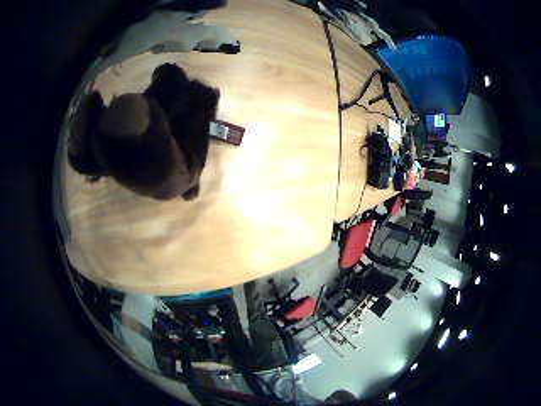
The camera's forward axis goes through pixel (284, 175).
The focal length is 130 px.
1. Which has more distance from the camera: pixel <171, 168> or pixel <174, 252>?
pixel <174, 252>
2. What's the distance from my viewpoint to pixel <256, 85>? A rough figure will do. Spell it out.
sixteen centimetres
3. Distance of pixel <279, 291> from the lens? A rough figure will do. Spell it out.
one hundred thirty-nine centimetres
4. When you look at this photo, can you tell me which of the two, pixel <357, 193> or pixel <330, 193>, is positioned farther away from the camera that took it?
pixel <357, 193>
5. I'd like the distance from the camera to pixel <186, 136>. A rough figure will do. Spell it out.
nine centimetres
